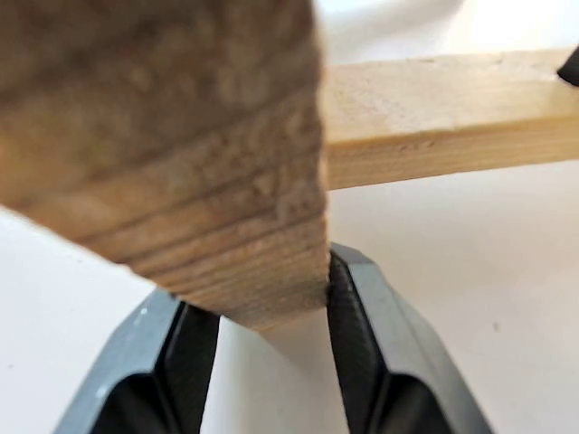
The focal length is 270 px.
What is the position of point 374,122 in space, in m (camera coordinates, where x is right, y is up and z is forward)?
(0.027, 0.034, 0.084)

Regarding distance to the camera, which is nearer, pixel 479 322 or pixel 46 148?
pixel 46 148

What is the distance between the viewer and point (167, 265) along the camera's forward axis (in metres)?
0.05

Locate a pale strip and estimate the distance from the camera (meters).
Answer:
[433, 117], 0.086 meters

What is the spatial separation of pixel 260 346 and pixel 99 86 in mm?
81

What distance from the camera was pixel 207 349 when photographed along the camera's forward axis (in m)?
0.07

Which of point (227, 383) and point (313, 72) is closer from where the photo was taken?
point (313, 72)

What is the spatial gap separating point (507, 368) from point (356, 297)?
0.06 m

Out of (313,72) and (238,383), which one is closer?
(313,72)

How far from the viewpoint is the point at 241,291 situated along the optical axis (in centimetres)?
6.4

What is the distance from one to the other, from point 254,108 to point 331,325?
69mm

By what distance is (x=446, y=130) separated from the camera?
8.3 cm

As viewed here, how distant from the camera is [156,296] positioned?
65 mm

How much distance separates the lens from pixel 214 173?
0.128ft

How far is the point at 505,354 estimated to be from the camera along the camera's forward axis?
85 millimetres

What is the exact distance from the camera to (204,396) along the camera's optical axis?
2.92 inches

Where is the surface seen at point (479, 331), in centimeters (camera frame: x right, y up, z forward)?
(6.3, -3.2, 8.9)

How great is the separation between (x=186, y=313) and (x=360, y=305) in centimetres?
3.9
